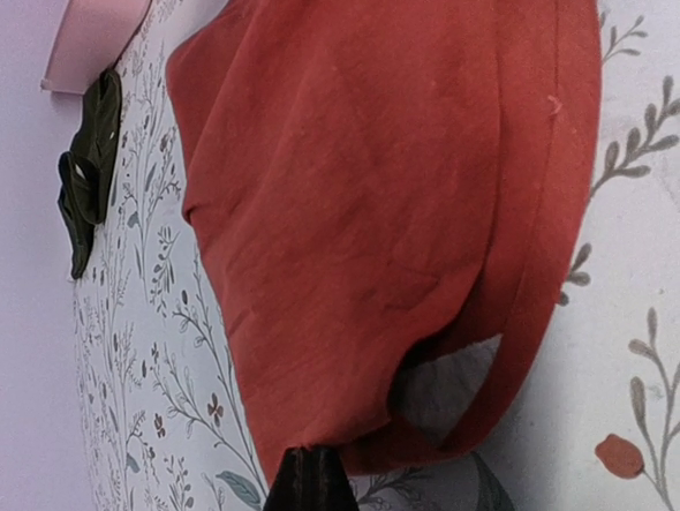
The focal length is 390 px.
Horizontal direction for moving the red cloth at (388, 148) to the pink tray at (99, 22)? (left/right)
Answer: Left
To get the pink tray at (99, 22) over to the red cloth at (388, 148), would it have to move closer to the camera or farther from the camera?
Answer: Closer
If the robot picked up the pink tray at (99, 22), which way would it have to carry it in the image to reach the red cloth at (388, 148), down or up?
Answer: Down
